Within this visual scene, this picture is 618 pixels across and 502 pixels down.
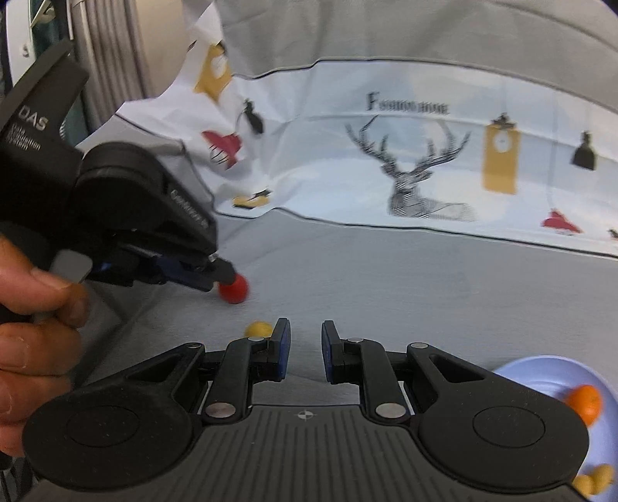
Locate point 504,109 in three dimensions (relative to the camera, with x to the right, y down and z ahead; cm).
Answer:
(30.7, -23.3, 32.5)

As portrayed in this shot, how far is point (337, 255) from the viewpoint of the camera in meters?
0.322

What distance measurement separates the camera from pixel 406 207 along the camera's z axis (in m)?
0.384

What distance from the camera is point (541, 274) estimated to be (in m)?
0.255

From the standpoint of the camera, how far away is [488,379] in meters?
0.062

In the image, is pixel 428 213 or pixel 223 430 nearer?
pixel 223 430

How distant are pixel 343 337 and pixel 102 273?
0.671ft

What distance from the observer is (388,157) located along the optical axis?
438mm

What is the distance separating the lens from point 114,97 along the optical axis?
58.9 cm

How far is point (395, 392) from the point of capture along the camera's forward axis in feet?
0.212

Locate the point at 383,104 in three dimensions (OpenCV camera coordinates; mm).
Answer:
(119, -241, 391)

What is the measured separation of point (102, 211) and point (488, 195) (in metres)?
0.471

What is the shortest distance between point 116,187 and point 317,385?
0.193 m

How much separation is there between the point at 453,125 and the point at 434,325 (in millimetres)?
322

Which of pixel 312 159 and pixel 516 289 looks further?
pixel 312 159

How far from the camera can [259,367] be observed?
0.095m
